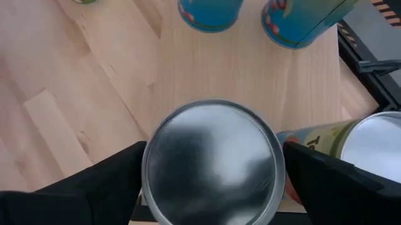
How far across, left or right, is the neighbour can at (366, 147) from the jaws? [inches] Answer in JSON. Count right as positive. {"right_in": 2.9}
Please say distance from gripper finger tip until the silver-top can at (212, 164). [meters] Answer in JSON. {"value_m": 0.016}
